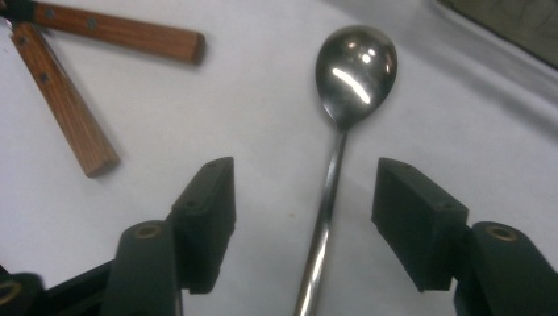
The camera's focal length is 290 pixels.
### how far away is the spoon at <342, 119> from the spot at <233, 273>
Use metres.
0.090

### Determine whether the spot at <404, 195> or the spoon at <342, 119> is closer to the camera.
spot at <404, 195>

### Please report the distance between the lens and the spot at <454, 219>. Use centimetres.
6.8

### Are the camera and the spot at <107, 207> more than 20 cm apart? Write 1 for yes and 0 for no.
0

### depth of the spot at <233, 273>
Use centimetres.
13.8

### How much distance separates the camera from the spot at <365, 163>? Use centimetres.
13.4

